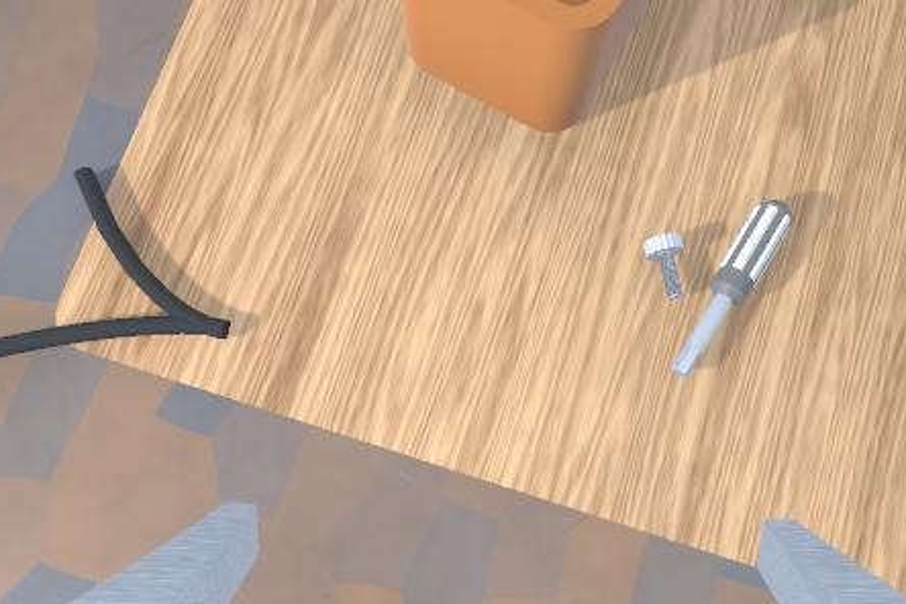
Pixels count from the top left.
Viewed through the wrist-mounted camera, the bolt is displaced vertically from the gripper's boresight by 3.3 cm up.
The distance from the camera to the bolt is 26.6 cm.
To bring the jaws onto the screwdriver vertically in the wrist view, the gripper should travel 2.8 cm up.
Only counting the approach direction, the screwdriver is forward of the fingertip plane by 14.4 cm.
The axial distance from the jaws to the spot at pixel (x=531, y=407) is 13.3 cm.
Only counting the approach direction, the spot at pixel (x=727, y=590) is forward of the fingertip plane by 10.8 cm.
